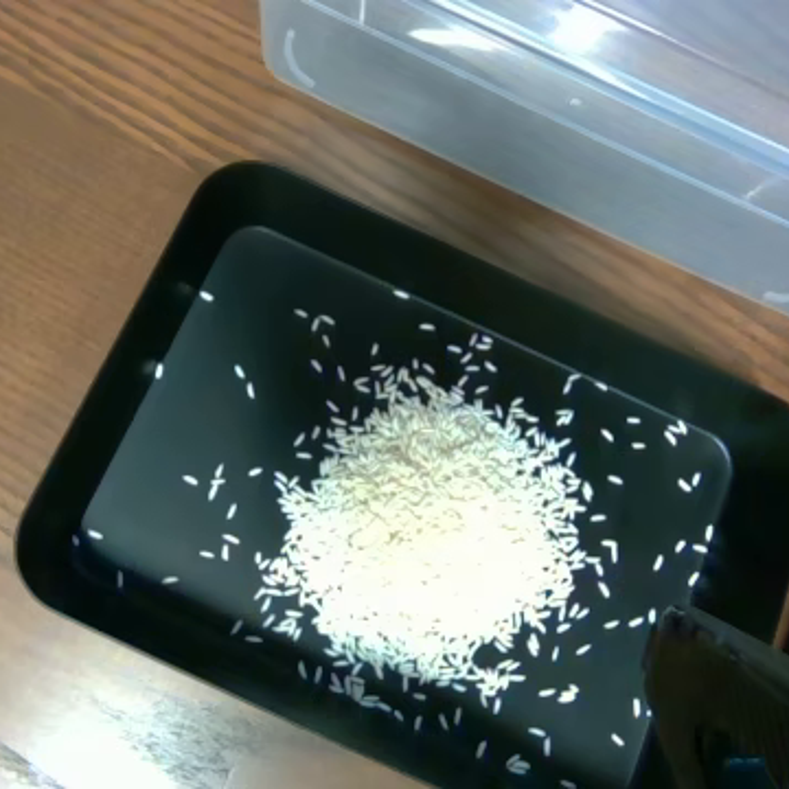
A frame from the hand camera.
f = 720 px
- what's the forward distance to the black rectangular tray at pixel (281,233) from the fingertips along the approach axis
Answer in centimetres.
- 24.5 centimetres
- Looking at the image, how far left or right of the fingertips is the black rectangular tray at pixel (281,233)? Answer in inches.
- Left by 0.6 inches
